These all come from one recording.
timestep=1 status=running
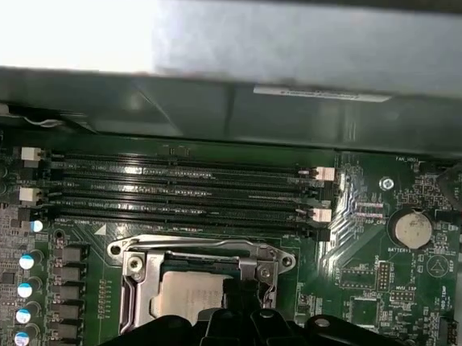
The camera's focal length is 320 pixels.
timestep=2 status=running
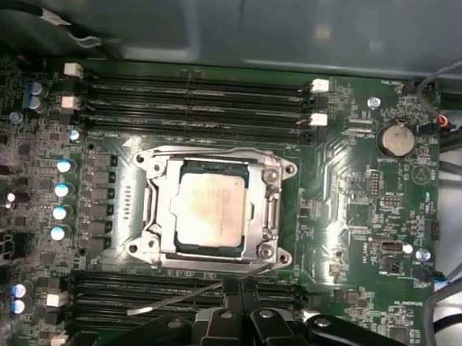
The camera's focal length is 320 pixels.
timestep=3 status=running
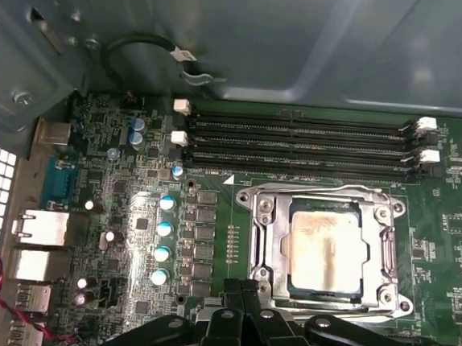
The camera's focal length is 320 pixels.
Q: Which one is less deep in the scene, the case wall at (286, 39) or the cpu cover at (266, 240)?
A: the case wall
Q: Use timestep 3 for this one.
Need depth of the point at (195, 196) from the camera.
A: 7.5 inches
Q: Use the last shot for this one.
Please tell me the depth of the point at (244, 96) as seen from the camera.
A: 8.2 inches
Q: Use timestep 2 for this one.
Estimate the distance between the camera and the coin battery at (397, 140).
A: 7.9 inches
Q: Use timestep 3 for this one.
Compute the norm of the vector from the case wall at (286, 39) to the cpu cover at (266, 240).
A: 4.2 inches
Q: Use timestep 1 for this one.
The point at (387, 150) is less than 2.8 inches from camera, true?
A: no
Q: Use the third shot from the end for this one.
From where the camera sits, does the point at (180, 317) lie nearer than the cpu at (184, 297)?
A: yes
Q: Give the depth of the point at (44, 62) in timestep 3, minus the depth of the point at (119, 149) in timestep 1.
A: -1.7 inches
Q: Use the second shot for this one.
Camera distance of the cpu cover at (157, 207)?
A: 7.6 inches
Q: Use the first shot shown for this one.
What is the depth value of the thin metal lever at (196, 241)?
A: 6.8 inches
